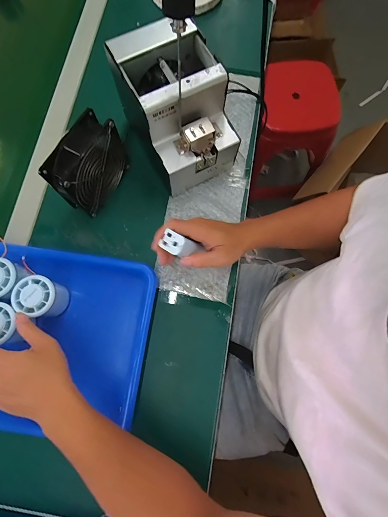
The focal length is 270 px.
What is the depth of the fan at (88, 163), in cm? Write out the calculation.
Edge pixels: (115, 123), (60, 195)
Actual size ≈ 14.0 cm
Apparent size = √((115 - 60)² + (195 - 123)²) = 91 px
Depth = focal length · actual size / apparent size = 270 · 14.0 / 91 = 41.5 cm
